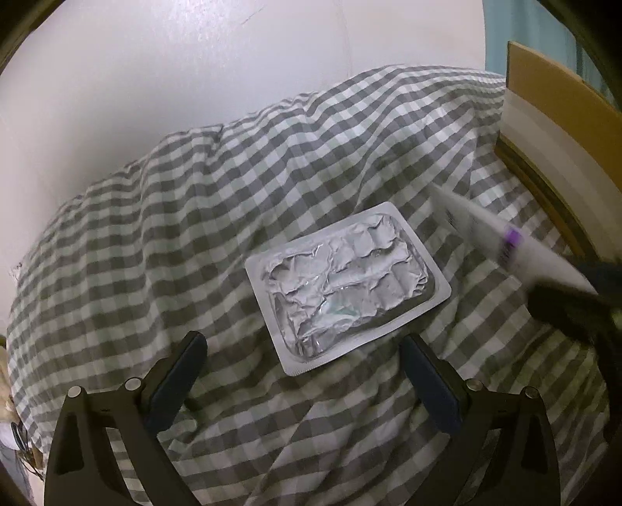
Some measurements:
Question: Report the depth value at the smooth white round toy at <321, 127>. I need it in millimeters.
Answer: No smooth white round toy visible.

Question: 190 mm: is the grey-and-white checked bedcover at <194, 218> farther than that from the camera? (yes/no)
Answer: No.

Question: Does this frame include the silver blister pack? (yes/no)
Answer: Yes.

